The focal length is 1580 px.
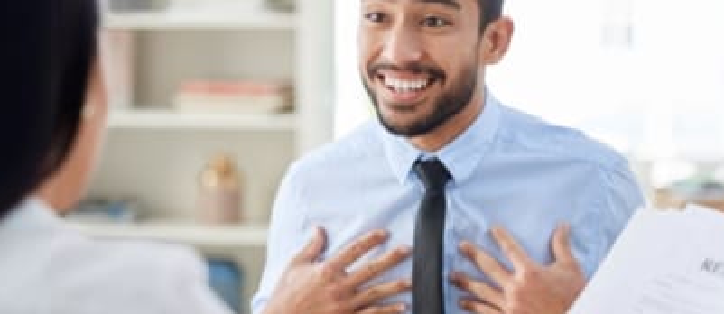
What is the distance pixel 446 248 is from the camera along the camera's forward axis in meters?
1.96

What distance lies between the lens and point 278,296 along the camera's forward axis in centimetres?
179

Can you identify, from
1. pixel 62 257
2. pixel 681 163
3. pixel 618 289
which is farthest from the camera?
pixel 681 163

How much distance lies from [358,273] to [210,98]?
269 centimetres

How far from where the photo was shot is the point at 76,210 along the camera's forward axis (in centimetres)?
468

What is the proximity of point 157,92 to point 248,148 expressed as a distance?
33cm

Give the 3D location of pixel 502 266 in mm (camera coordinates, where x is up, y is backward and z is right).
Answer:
(-132, -1909, 171)

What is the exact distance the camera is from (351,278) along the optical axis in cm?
180

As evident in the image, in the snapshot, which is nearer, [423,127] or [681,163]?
[423,127]

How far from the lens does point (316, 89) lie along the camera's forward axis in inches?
168

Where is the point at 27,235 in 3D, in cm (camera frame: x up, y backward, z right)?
(-4, -78, -16)

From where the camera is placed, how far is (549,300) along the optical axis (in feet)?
5.81

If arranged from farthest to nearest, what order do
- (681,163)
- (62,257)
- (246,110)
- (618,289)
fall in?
(681,163)
(246,110)
(618,289)
(62,257)

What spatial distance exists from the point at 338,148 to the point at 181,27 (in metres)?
2.52

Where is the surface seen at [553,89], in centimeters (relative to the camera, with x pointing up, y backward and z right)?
(30, -692, 84)

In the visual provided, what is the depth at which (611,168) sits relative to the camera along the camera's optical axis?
2.04 metres

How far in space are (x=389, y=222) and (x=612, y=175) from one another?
0.97 feet

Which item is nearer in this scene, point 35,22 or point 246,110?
point 35,22

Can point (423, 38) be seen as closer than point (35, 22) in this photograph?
No

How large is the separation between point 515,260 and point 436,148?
276mm

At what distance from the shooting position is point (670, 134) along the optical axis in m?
7.99

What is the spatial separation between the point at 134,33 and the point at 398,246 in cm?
281

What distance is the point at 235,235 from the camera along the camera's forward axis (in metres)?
4.40
